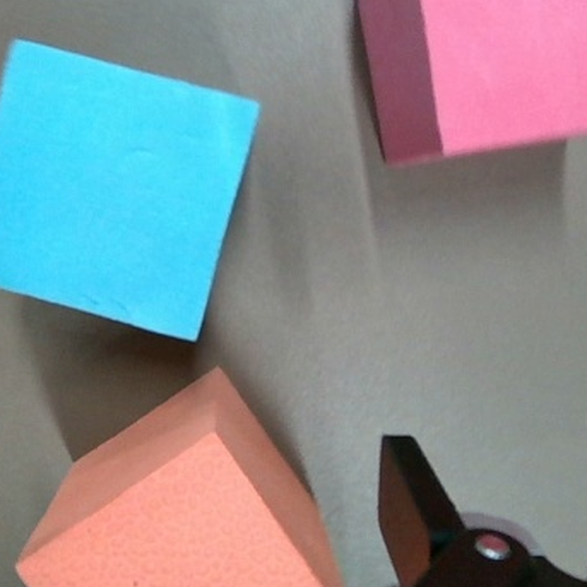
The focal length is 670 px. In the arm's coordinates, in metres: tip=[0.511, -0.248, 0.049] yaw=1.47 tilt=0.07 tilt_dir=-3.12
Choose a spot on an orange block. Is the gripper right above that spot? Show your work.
Orange block: at (189, 529)
Going straight down, the gripper lands at: (186, 468)
Error right in the image ≈ 0.001 m
Error up in the image ≈ -0.013 m
Image right, in the arm's axes = (cos(yaw), sin(yaw)) = (cos(1.47), sin(1.47)) = (0.101, 0.995)
Image up, in the arm's axes = (-sin(yaw), cos(yaw)) = (-0.995, 0.101)
Move = error right × image right + error up × image up = 0.001 × (0.101, 0.995) + (-0.013) × (-0.995, 0.101) = (0.013, 0.000) m
Target = tip + move = (0.511, -0.248) + (0.013, 0.000) = (0.524, -0.248) m
Distance to move = √(0.013² + 0.000²) = 0.013 m
Lined up (within 0.02 m)? 0.013 < 0.02, so yes
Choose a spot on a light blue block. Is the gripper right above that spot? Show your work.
Light blue block: at (105, 190)
Going straight down, the gripper lands at: (186, 468)
Error right in the image ≈ -0.018 m
Error up in the image ≈ 0.069 m
Image right, in the arm's axes = (cos(yaw), sin(yaw)) = (cos(1.47), sin(1.47)) = (0.101, 0.995)
Image up, in the arm's axes = (-sin(yaw), cos(yaw)) = (-0.995, 0.101)
Move = error right × image right + error up × image up = -0.018 × (0.101, 0.995) + 0.069 × (-0.995, 0.101) = (-0.070, -0.011) m
Target = tip + move = (0.511, -0.248) + (-0.070, -0.011) = (0.441, -0.259) m
Distance to move = √((-0.070)² + (-0.011)²) = 0.071 m
Lined up (within 0.02 m)? 0.071 ≥ 0.02, so no
